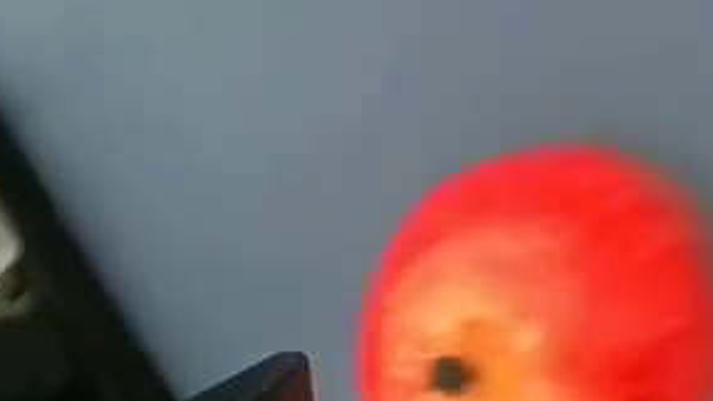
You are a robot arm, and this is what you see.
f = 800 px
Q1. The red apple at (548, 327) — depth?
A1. 5.7in

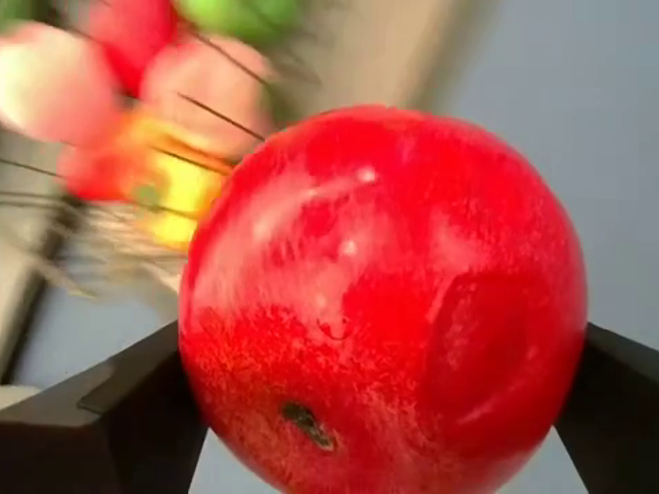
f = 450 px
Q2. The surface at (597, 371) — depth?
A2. 3.1in

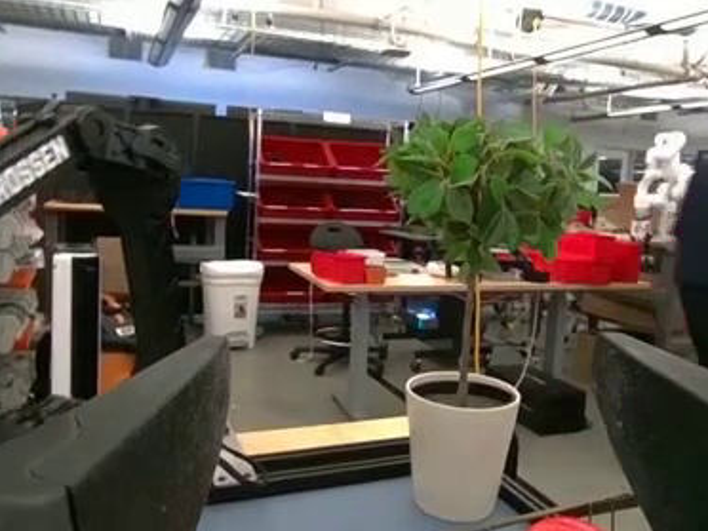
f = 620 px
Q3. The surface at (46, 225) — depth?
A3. 144.7in

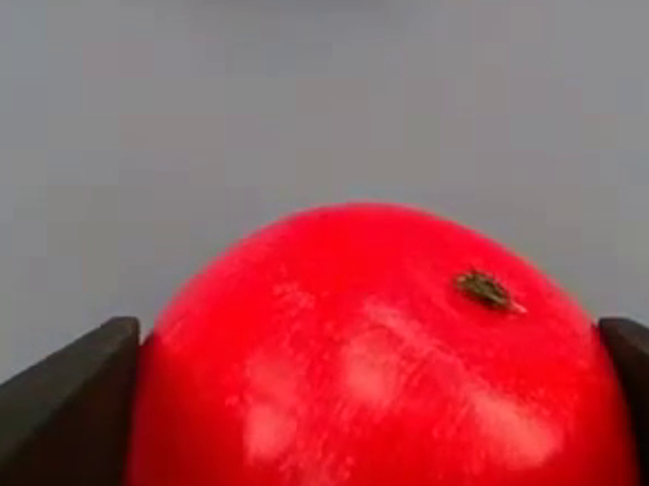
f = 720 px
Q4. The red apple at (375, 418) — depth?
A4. 3.1in

